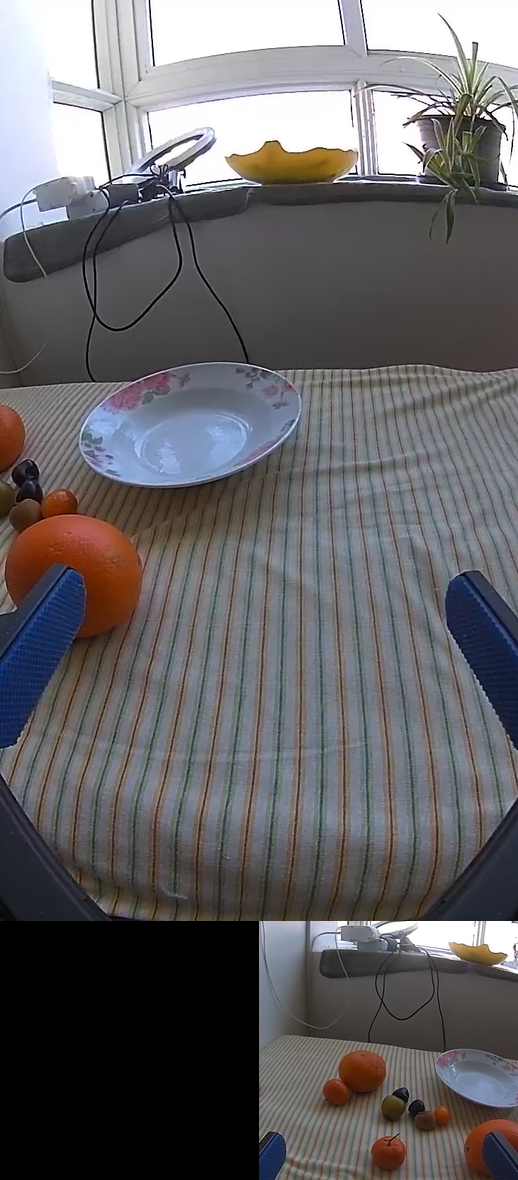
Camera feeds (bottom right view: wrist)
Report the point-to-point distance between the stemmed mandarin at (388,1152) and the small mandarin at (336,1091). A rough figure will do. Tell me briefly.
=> Around 128 millimetres, point to point.
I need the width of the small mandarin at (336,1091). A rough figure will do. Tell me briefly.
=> 41 millimetres, roughly.
